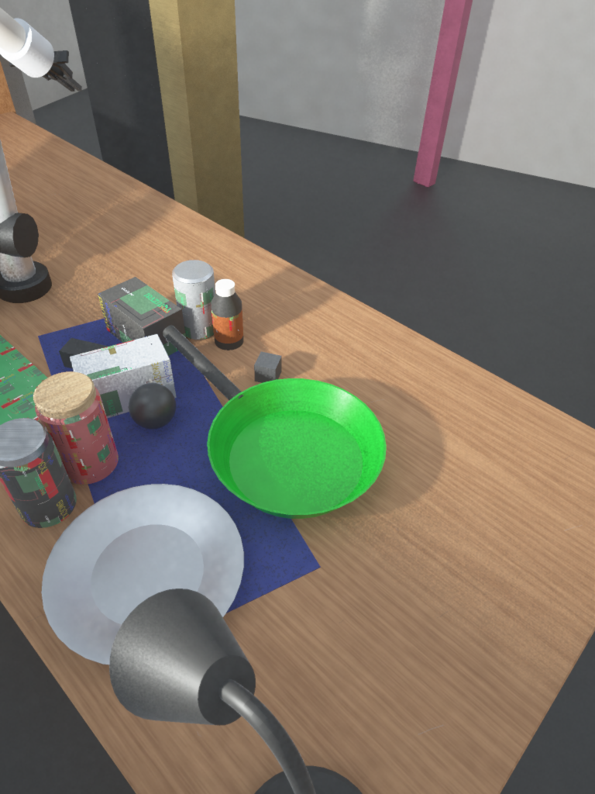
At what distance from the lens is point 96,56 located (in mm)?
2066

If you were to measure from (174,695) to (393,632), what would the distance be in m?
0.341

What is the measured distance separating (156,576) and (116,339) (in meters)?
0.460

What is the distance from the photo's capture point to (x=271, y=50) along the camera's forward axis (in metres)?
3.388

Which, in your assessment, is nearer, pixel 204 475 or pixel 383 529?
pixel 383 529

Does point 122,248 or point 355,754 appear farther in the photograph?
point 122,248

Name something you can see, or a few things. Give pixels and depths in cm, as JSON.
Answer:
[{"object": "jar", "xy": [77, 426], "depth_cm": 67.4}]

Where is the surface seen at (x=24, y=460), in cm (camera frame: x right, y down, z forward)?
(-29.9, 7.0, 62.0)

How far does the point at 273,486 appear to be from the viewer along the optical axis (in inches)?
29.78

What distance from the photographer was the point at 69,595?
63.3 cm

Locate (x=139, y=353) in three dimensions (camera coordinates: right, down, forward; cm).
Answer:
(-23.1, -6.4, 82.5)

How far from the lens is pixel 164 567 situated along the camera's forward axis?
26.36 inches

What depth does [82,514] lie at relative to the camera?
69.5 centimetres

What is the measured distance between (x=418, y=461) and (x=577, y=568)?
23.4 centimetres

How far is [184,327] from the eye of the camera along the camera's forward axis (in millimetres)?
934

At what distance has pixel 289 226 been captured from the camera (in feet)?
8.870

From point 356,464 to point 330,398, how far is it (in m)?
0.112

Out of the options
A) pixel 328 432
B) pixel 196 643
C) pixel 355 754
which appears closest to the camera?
pixel 196 643
